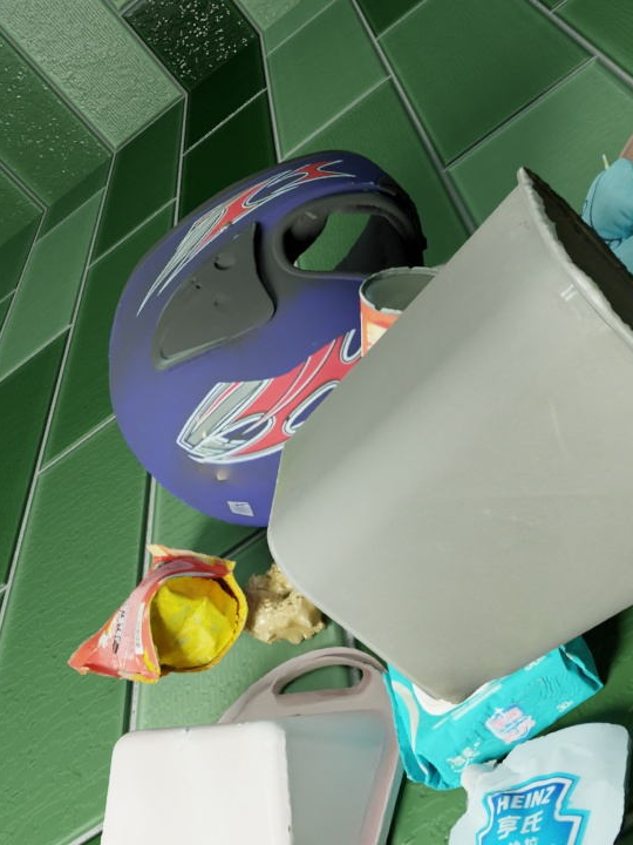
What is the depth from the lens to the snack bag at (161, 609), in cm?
88.3
